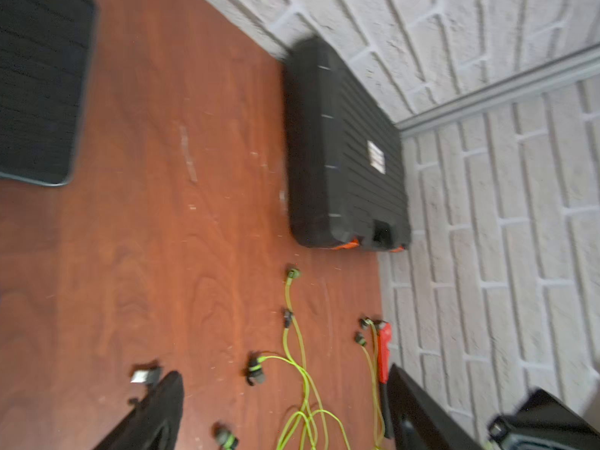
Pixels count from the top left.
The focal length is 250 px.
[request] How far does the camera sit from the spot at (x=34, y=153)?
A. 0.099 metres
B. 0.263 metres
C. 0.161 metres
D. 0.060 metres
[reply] C.
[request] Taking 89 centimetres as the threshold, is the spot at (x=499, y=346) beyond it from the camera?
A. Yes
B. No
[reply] B.
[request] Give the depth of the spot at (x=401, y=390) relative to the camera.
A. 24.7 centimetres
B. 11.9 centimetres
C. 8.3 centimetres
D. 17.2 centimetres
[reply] C.
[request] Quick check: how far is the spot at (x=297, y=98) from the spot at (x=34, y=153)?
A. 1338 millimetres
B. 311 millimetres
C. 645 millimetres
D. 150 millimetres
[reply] B.
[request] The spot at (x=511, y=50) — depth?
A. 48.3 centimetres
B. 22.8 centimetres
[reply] A.
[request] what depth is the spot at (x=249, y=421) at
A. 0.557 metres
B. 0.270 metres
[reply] B.
